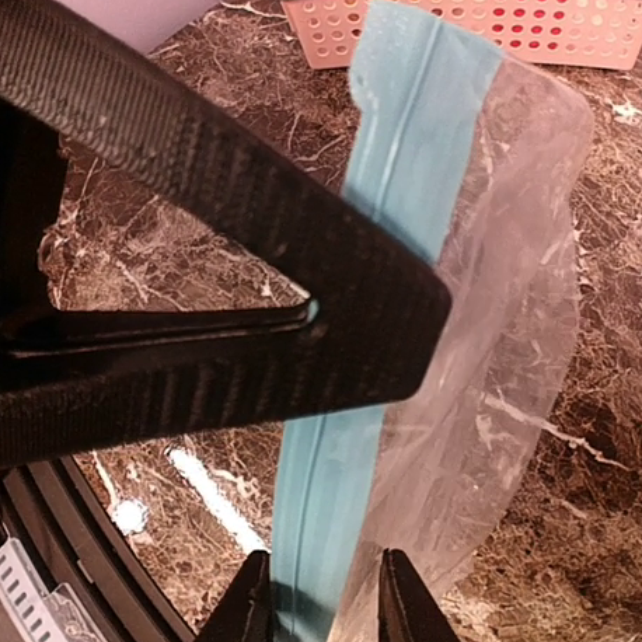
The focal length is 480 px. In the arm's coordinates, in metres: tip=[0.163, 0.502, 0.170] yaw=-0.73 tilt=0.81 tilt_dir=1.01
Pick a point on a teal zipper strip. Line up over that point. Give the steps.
Teal zipper strip: at (421, 74)
Spot straight below the gripper: (328, 571)
Error right in the picture ≈ 0.023 m
Error up in the picture ≈ 0.060 m
Picture right, in the arm's axes = (cos(yaw), sin(yaw)) = (cos(-0.73), sin(-0.73)) = (0.745, -0.667)
Picture up, in the arm's axes = (-sin(yaw), cos(yaw)) = (0.667, 0.745)
Move = error right * picture right + error up * picture up = 0.023 * (0.745, -0.667) + 0.060 * (0.667, 0.745) = (0.057, 0.029) m
New position = tip + move = (0.163, 0.502) + (0.057, 0.029) = (0.220, 0.531) m
Length of the move = sqrt(0.057^2 + 0.029^2) = 0.064 m
Lined up to begin with (within 0.02 m)? 0.064 >= 0.02, so no
